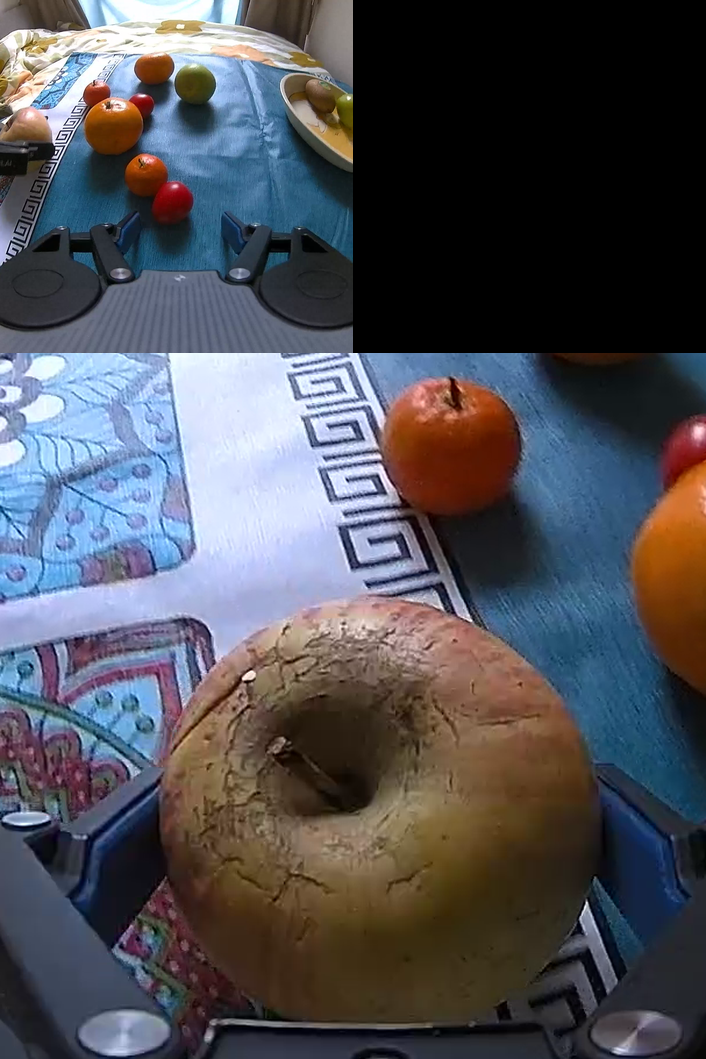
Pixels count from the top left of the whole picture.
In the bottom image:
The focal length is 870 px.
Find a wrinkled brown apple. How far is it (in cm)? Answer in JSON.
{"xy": [380, 823], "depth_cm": 11.3}
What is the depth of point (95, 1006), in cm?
6.5
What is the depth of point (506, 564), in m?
0.227
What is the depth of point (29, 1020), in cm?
6.6
